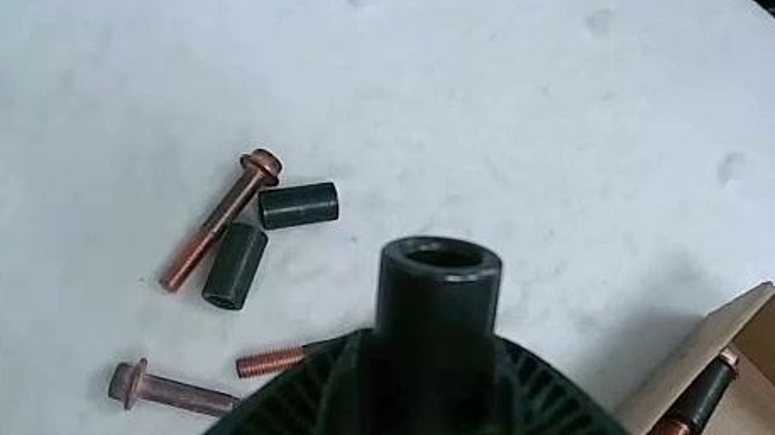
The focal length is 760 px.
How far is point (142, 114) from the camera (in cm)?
35.6
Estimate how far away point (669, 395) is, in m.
0.302
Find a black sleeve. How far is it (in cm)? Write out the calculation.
Pixel: (439, 308)
Opposite edges: (359, 356), (495, 370)
Size in the image = √((495 - 359)² + (370 - 356)²) = 137 px
True size ≈ 2.3 cm
Distance = focal length × true size / size in the image = 760 × 2.3 / 137 = 12.8 cm
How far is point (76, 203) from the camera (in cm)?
33.1
